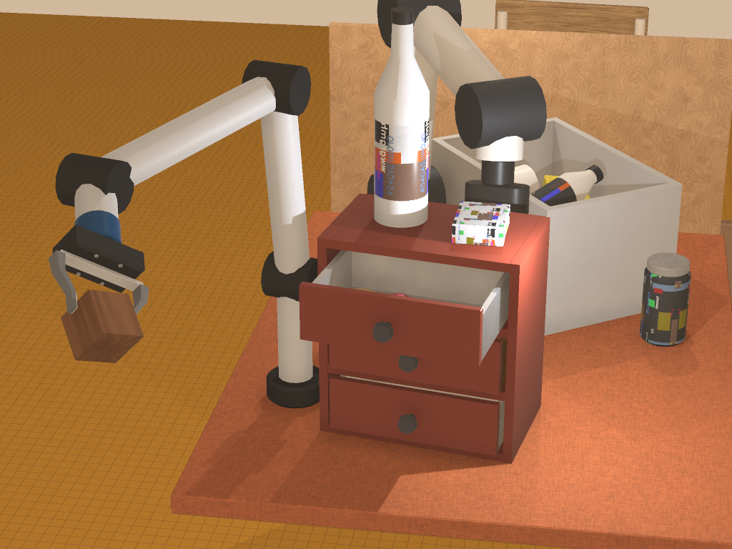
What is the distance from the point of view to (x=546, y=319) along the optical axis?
2632 mm

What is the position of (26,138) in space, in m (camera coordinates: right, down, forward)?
(-1.254, -0.504, 6.006)

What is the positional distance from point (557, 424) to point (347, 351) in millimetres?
341

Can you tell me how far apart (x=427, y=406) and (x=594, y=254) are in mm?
505

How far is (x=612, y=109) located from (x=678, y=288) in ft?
2.438

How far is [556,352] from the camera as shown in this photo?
2.589 meters

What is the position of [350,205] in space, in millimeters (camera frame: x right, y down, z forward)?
(-22, -100, 2343)

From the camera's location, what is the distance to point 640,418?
2392 millimetres

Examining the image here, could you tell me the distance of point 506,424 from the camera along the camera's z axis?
2252 millimetres

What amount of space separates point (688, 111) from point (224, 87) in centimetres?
360.8

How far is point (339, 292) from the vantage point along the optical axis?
2115 mm

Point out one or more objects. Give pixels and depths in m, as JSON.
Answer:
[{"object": "jar", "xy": [665, 299], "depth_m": 2.566}, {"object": "box", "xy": [480, 224], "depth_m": 2.205}]

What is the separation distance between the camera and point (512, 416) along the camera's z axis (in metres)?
2.244

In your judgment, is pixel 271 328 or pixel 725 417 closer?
pixel 725 417

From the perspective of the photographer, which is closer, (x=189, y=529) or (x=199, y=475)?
(x=199, y=475)

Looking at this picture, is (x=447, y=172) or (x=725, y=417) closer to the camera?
(x=725, y=417)

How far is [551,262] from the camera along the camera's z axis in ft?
8.507

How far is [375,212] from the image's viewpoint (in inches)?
90.01
